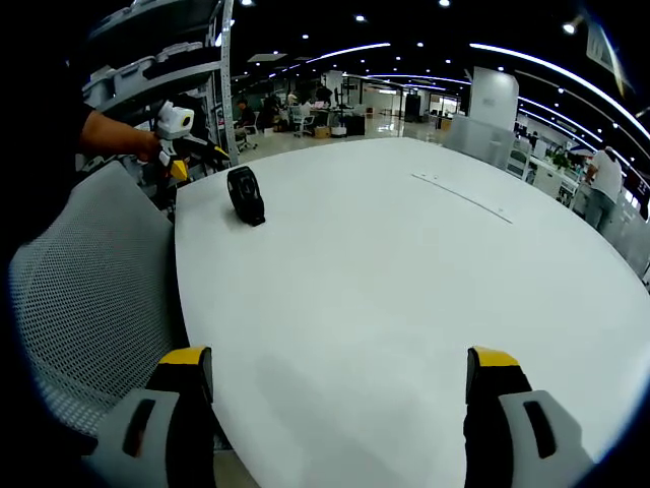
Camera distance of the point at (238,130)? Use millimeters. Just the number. 4040
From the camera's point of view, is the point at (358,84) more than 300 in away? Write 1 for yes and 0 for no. 0
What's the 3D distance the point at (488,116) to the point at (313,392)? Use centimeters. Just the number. 586.6
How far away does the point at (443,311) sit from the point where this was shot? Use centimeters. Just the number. 21.3
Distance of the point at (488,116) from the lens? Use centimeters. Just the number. 334.1
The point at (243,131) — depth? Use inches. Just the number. 161.0
